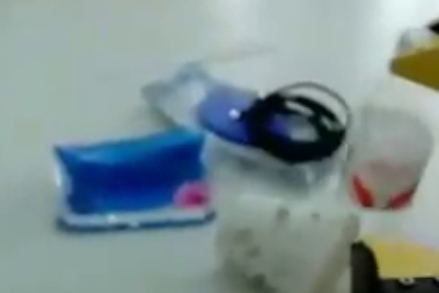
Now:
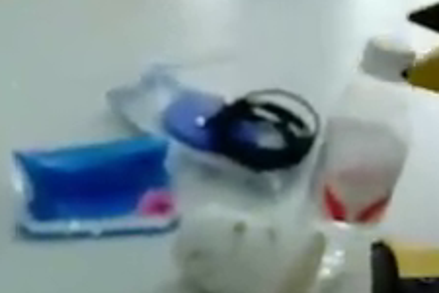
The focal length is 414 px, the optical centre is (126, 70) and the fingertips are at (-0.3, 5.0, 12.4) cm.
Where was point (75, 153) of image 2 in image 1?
[113, 147]
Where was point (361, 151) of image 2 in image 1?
[390, 142]
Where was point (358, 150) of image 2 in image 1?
[386, 141]
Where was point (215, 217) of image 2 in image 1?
[253, 207]
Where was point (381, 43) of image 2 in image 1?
[409, 36]
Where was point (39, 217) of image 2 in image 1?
[78, 210]
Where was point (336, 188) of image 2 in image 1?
[366, 178]
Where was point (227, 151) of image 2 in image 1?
[261, 144]
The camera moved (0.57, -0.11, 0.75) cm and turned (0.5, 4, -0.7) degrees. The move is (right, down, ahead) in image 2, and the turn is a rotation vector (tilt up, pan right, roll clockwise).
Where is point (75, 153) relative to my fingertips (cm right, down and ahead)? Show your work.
Same point in image 1: (113, 147)
Lens distortion: small
Corrected for the turn = (113, 147) rotated by (-0.5, -4, 0.7) degrees = (83, 151)
Shift in x = 83 - 75 = 8 px, too small to triangulate
Depth by eye ≈ 33.8 cm
Right of the camera = (x - centre x) · depth / focal length = (75 - 126) · 33.8 / 414 = -4.2 cm
Down from the camera = (y - centre y) · depth / focal length = (153 - 70) · 33.8 / 414 = 6.8 cm
From the fingertips = (right, down, depth) - fingertips = (-4.2, 6.8, 33.8) - (-0.3, 5.0, 12.4) = (-3.9, 1.8, 21.4) cm
Between the fingers? no
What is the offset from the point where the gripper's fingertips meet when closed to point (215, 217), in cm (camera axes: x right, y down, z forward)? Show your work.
Same point in image 1: (253, 207)
Lens distortion: too large to triangulate
Depth by eye ≈ 24.7 cm
Right of the camera ≈ 5.6 cm
Down from the camera ≈ 9.3 cm
From the fingertips = (right, down, depth) - fingertips = (5.6, 9.3, 24.7) - (-0.3, 5.0, 12.4) = (5.9, 4.3, 12.3) cm
Between the fingers? no
